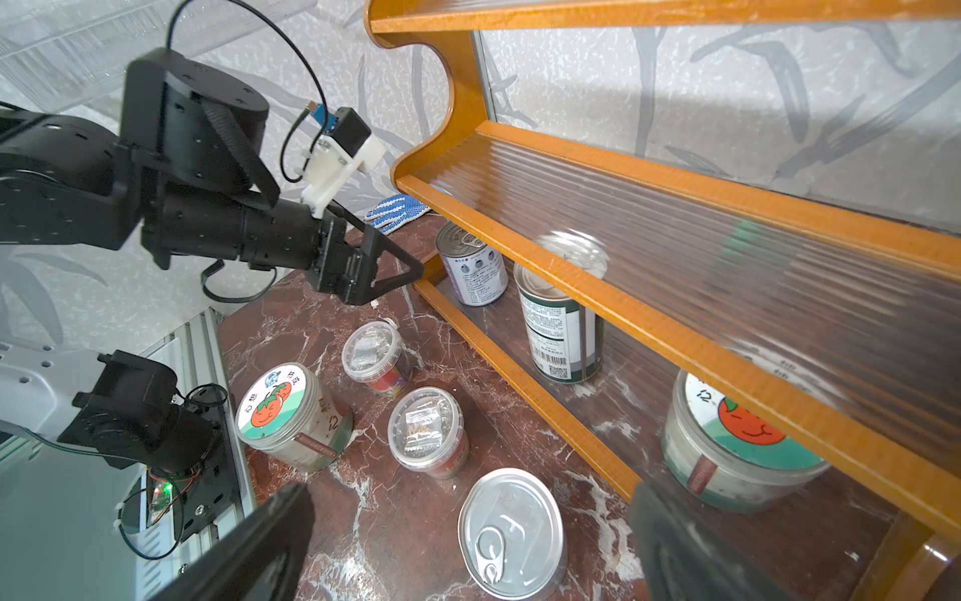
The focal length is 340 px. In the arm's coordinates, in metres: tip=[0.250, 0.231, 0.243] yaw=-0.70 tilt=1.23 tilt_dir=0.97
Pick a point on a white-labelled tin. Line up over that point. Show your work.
White-labelled tin: pixel (472, 261)
Spot straight below the gripper: (546, 579)
Error right in the picture ≈ -0.041 m
Error up in the picture ≈ 0.269 m
Picture right, in the arm's axes = (cos(yaw), sin(yaw)) = (cos(-0.70), sin(-0.70)) = (0.765, -0.644)
Picture up, in the arm's axes = (-sin(yaw), cos(yaw)) = (0.644, 0.765)
Move = error right × picture right + error up × picture up = -0.041 × (0.765, -0.644) + 0.269 × (0.644, 0.765) = (0.142, 0.232) m
New position = tip + move = (0.250, 0.231) + (0.142, 0.232) = (0.392, 0.463) m
Distance to move = √(0.142² + 0.232²) = 0.272 m
Lined up before the move (within 0.02 m)? 0.272 ≥ 0.02, so no
